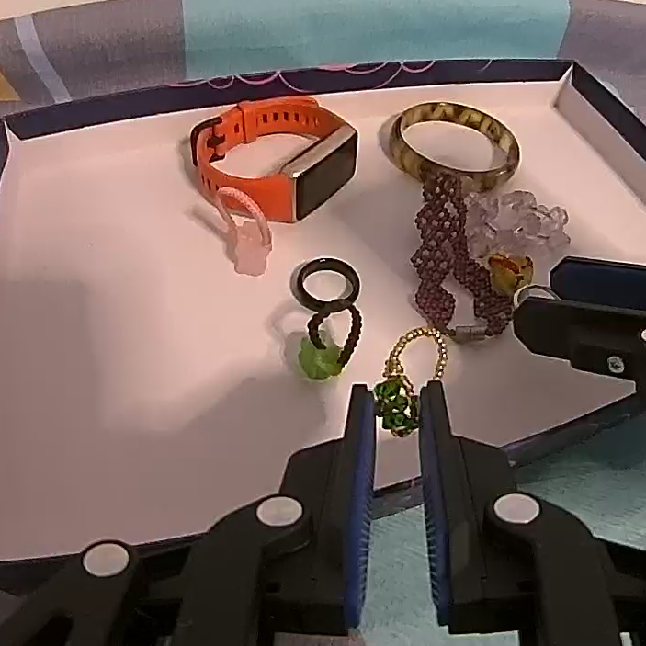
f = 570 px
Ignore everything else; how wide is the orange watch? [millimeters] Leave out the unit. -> 63
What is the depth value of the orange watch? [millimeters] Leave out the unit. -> 209
